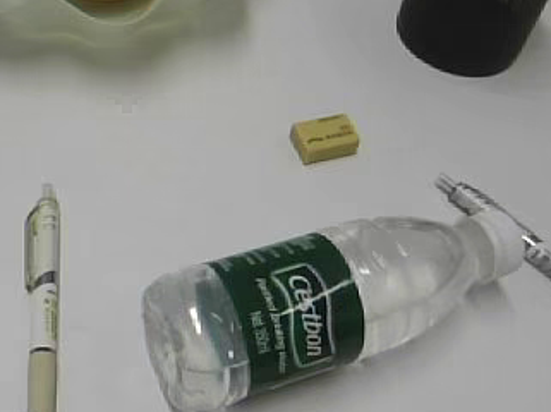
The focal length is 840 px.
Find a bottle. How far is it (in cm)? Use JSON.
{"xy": [258, 320], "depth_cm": 33.1}
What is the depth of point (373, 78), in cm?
50.0
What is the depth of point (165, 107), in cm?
46.9
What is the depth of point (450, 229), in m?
0.381
